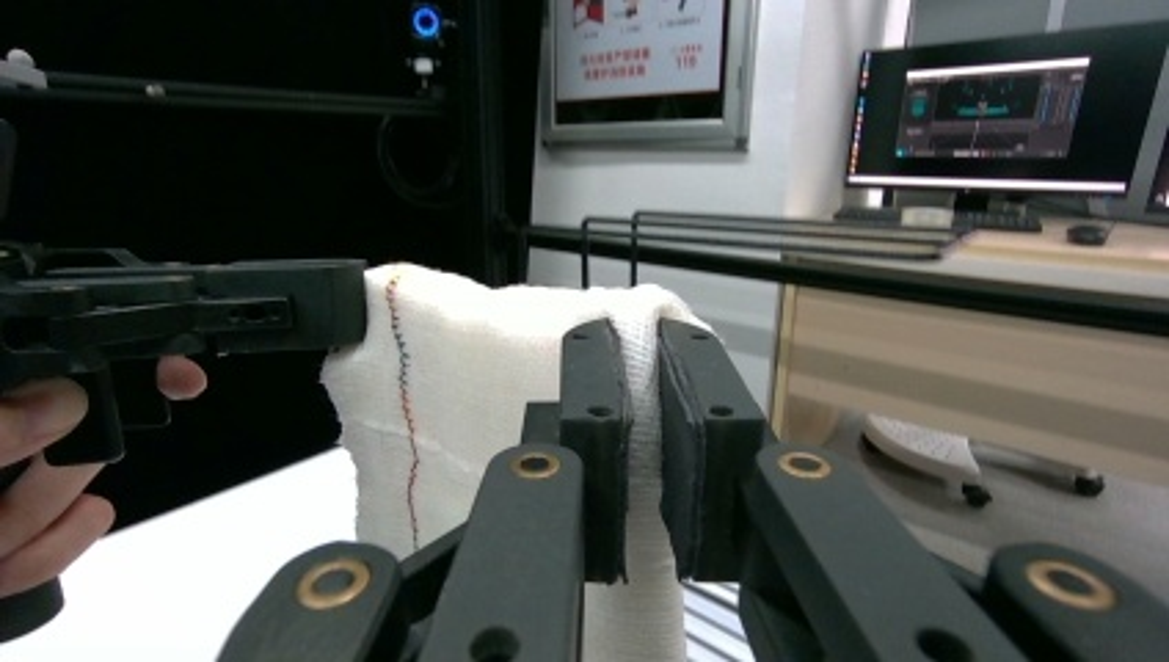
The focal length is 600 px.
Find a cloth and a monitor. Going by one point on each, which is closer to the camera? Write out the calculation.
Cloth: pixel (431, 387), depth: about 16.0 cm
Monitor: pixel (1007, 117), depth: about 141.3 cm
Depths: 16.0 < 141.3
Closer to the camera: cloth
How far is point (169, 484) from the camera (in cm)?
143.3
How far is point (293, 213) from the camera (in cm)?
135.7
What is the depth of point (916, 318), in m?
1.304
